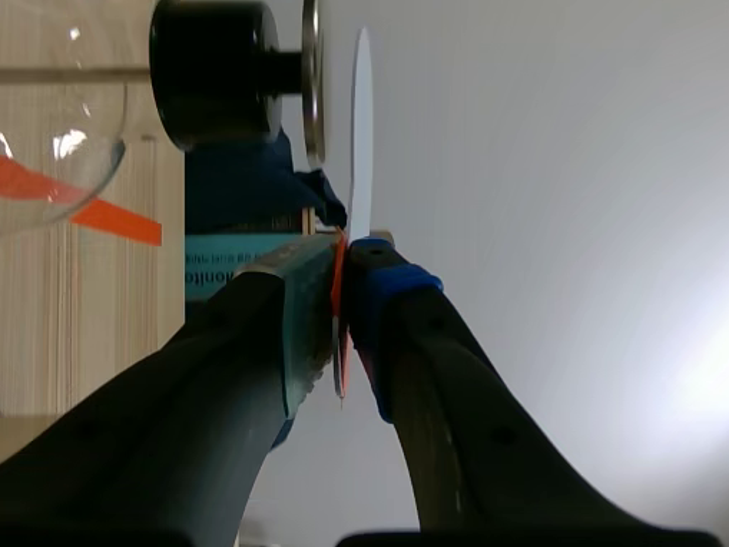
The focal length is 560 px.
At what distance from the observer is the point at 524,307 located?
1348 millimetres

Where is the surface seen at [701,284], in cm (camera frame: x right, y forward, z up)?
(80.4, 129.2, -2.7)

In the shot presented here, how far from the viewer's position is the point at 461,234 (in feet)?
3.932

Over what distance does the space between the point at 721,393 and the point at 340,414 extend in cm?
110.6

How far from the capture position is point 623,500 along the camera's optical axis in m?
2.026

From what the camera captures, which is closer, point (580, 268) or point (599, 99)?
point (599, 99)

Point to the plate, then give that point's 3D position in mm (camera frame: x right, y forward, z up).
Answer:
(312, 66), at (-12, 132, 49)

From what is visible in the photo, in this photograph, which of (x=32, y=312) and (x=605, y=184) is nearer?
(x=32, y=312)

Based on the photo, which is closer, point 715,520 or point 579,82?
point 579,82

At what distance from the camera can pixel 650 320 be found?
54.11 inches

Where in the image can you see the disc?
(361, 131)

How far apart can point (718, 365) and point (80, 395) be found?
163.3 centimetres

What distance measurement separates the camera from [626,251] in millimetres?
1229

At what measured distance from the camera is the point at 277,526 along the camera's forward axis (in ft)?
6.795

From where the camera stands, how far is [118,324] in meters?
0.390

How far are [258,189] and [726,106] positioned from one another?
92.1 centimetres

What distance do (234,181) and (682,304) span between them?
1.202 metres

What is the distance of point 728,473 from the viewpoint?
1.897 m

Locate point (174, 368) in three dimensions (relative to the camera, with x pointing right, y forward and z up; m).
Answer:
(-0.026, 0.078, -0.013)
